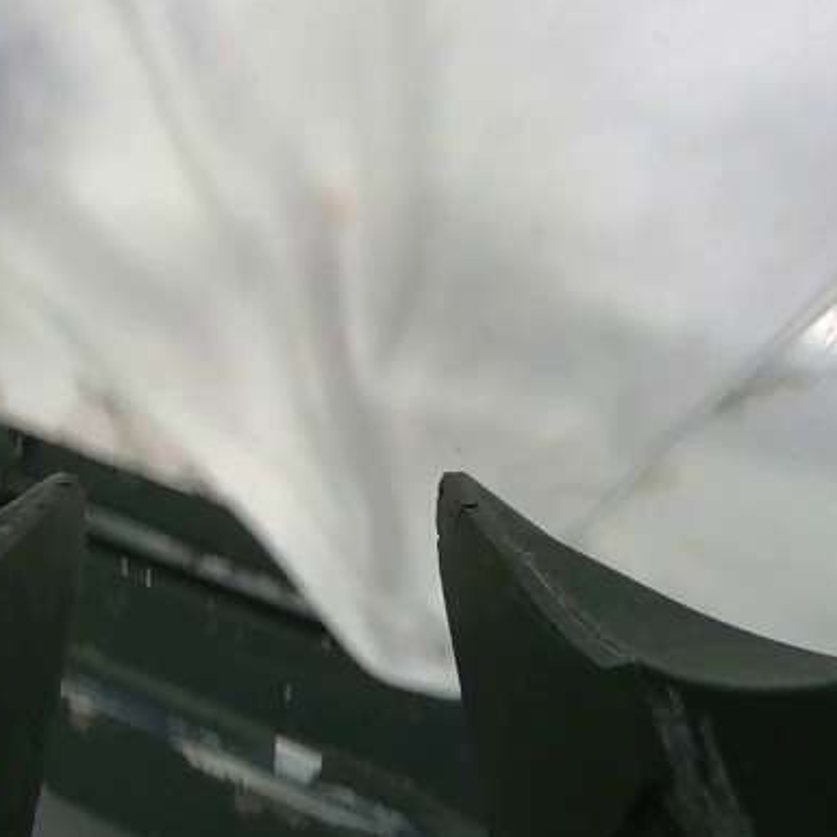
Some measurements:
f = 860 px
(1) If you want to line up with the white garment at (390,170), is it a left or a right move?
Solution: right
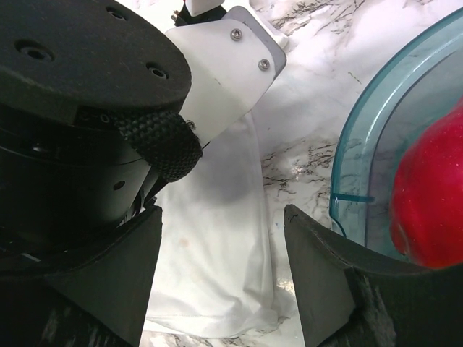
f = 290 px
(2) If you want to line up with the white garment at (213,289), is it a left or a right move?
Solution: left
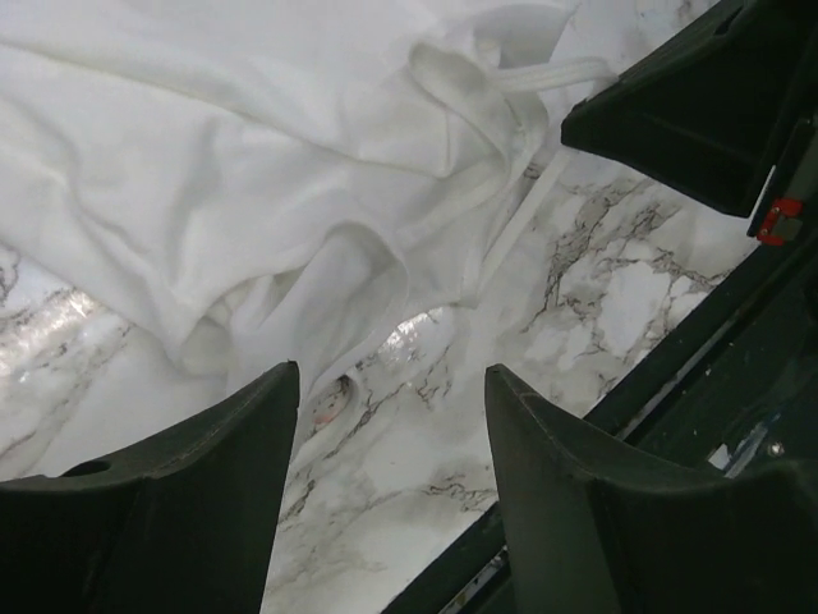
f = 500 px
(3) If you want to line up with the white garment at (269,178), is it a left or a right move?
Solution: left
